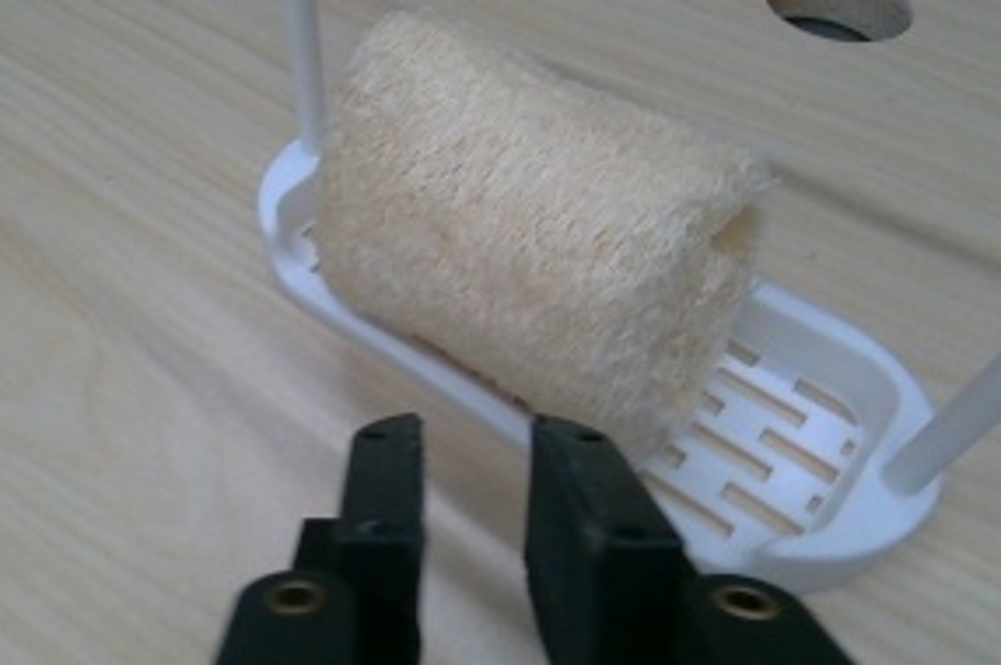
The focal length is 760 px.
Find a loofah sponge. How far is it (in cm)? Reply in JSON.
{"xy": [537, 236], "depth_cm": 12.7}
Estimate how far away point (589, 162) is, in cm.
12.7
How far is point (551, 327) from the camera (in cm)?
13.0
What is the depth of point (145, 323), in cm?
18.8
